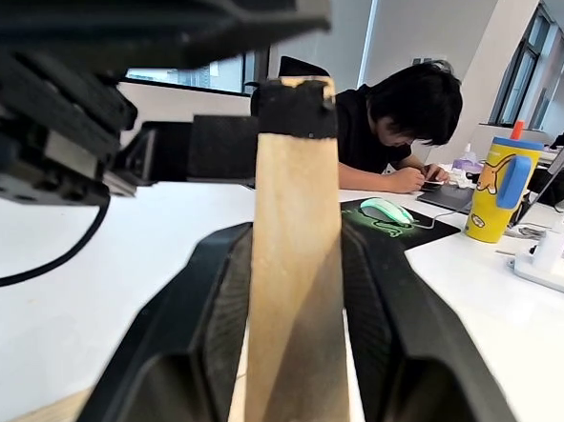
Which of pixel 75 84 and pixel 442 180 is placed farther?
pixel 442 180

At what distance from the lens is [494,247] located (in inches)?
22.40

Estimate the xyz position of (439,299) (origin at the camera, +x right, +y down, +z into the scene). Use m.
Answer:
(0.033, 0.018, 0.059)

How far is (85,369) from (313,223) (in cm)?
24.9

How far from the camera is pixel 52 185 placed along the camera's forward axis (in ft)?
0.270

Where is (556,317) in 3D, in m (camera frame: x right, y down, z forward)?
(0.358, 0.139, 0.361)

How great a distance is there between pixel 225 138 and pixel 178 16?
5.4 cm

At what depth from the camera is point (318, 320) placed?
80 millimetres

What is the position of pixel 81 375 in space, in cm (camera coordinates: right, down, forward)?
(-15.5, 12.8, 22.3)

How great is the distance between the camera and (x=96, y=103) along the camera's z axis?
0.317 ft

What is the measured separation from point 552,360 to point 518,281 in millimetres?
187

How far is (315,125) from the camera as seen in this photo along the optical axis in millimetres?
100

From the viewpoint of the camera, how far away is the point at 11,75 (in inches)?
2.81

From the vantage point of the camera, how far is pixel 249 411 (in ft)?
0.256

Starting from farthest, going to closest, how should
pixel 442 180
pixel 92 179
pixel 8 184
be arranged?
pixel 442 180
pixel 92 179
pixel 8 184

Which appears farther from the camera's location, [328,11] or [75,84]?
[75,84]

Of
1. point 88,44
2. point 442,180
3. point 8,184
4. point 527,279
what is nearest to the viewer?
point 88,44

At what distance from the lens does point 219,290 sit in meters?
0.062

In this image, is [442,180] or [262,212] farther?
[442,180]

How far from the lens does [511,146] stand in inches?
20.60

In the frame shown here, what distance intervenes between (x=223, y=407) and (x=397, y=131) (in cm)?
97.3

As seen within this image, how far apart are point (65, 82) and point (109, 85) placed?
0.018 m
